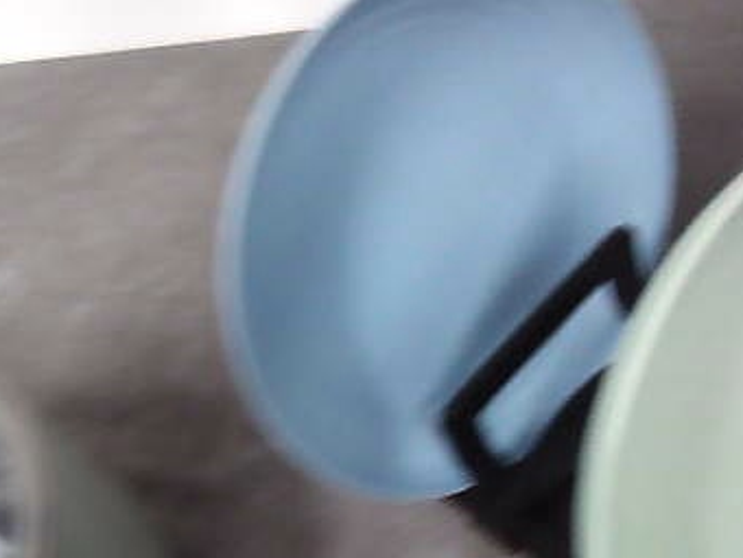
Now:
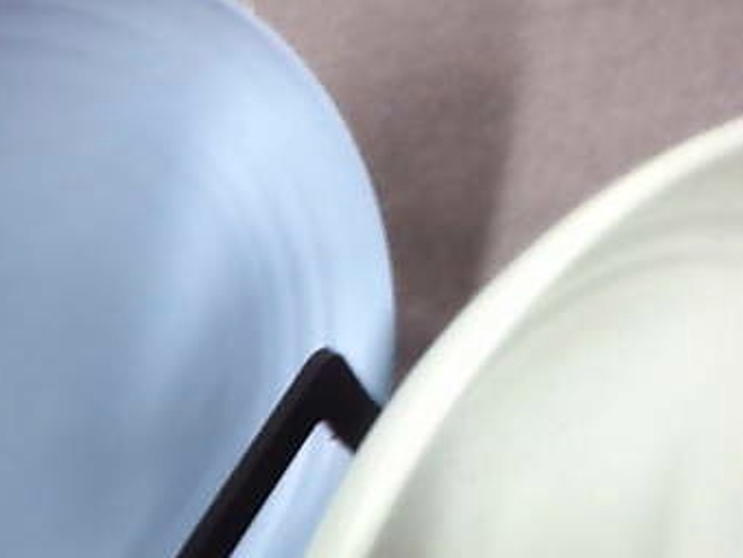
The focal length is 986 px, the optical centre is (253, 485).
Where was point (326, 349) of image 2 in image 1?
[623, 225]
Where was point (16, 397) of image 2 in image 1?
[417, 230]
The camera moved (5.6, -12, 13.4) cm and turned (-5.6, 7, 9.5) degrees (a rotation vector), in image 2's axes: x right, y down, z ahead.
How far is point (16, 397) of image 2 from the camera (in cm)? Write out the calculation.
Same point in image 1: (417, 230)
Lens distortion: small
Corrected for the turn = (417, 230) rotated by (5.6, -7, -9.5) degrees = (246, 113)
Parallax in y = 113 - 397 = -284 px
Pixels from centre = 113 - 485 = -372 px
Depth = (focal length * move down - pixels from centre * move ahead) / parallax = (986 * (-12) - (-372) * 13.4) / (-284) = (-11832 - (-4984.8)) / (-284) = -6847.2 / (-284) = 24.1 cm
